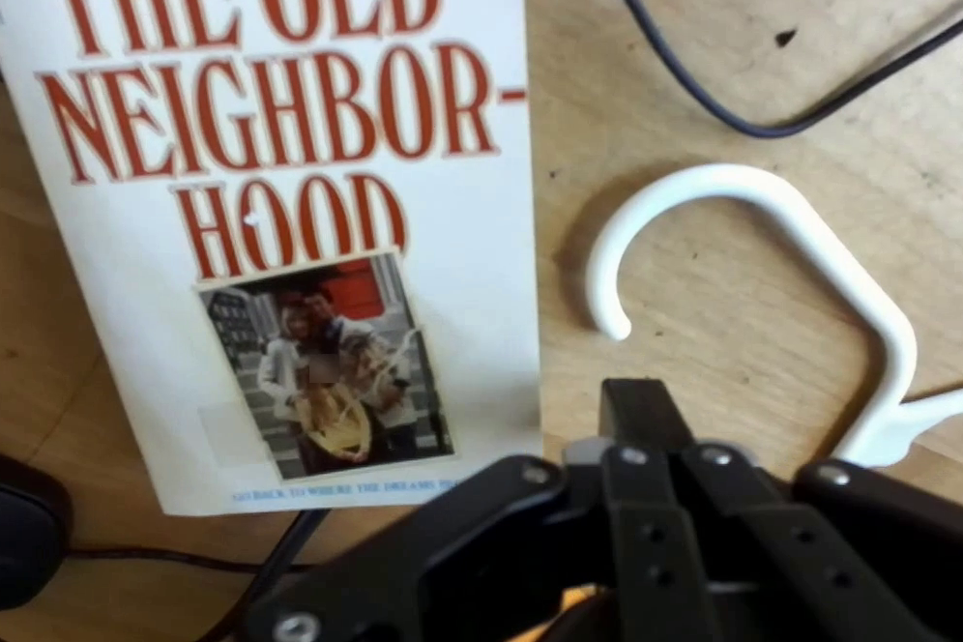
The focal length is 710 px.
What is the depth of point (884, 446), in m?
0.219
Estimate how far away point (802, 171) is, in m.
0.178
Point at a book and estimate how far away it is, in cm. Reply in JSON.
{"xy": [278, 141], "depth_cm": 15.0}
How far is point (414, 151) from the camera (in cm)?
15.1
